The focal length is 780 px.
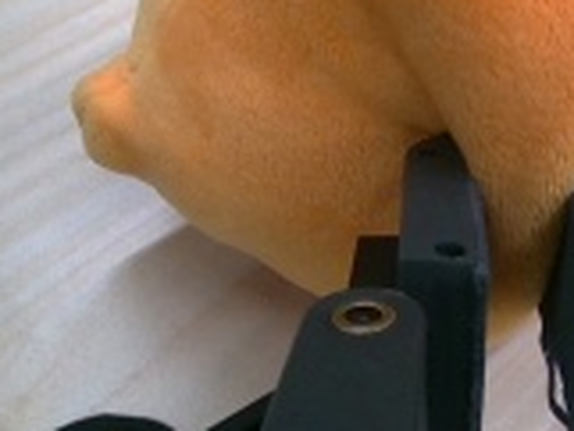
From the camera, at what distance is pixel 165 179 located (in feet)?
0.421

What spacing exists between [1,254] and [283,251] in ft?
0.230

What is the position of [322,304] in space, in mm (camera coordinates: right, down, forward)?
(4, 9, 76)

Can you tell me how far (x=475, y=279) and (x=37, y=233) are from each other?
0.115m

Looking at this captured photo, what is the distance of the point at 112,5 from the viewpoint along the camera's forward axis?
20.5cm

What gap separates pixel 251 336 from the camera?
0.158 metres

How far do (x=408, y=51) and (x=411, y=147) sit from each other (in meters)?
0.014

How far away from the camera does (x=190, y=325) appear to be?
0.159 m

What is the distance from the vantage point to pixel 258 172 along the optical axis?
4.34 inches

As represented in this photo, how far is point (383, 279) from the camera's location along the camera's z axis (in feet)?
0.285

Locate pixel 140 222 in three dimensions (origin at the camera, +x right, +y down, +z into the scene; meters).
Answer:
(-0.029, 0.001, 0.171)

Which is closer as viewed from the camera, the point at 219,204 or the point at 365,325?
the point at 365,325

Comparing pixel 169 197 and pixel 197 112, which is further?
pixel 169 197

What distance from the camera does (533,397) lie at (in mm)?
152

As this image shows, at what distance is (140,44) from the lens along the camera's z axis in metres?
0.124

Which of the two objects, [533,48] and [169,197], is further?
[169,197]

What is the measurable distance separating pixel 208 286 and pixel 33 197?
41mm

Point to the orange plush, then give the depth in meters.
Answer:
(508,1), 0.079 meters
